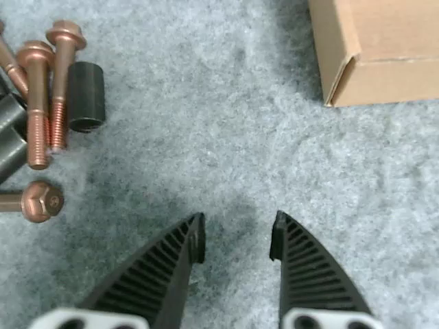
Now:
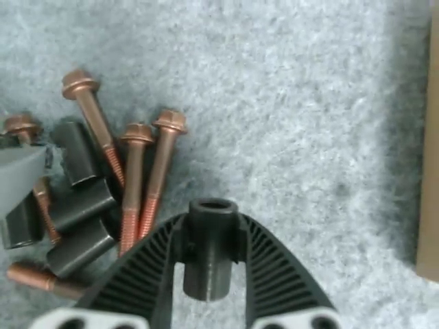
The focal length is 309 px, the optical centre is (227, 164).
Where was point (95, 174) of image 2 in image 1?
[1, 92]
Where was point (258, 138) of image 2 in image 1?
[156, 32]
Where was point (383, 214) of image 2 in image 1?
[285, 66]
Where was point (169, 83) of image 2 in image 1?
[68, 9]
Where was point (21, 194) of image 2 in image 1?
out of view
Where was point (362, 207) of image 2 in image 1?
[265, 65]
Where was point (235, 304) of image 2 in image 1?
[160, 181]
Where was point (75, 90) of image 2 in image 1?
out of view
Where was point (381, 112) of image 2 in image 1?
out of view
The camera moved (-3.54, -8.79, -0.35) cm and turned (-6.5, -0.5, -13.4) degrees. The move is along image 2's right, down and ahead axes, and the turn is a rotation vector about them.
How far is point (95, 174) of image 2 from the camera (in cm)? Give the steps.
Same point in image 1: (1, 92)
Lens distortion: small
With the camera's turn undone = (1, 92) rotated by (6.5, 0.5, 13.4) degrees = (23, 2)
Parallax in y = 2 - 174 = -172 px
Pixels from centre = 2 - 164 = -162 px
Depth = (focal length * move down - pixels from centre * move ahead) / parallax = (309 * (-8.79) - (-162) * (-0.35)) / (-172) = (-2716.11 - 56.7) / (-172) = -2772.81 / (-172) = 16.1 cm
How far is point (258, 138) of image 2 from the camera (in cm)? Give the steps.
Same point in image 1: (156, 32)
Lens distortion: small
With the camera's turn undone = (156, 32) rotated by (6.5, 0.5, 13.4) degrees = (193, -25)
Parallax in y = -25 - 138 = -163 px
Pixels from centre = -25 - 164 = -189 px
Depth = (focal length * move down - pixels from centre * move ahead) / parallax = (309 * (-8.79) - (-189) * (-0.35)) / (-163) = (-2716.11 - 66.15) / (-163) = -2782.26 / (-163) = 17.1 cm
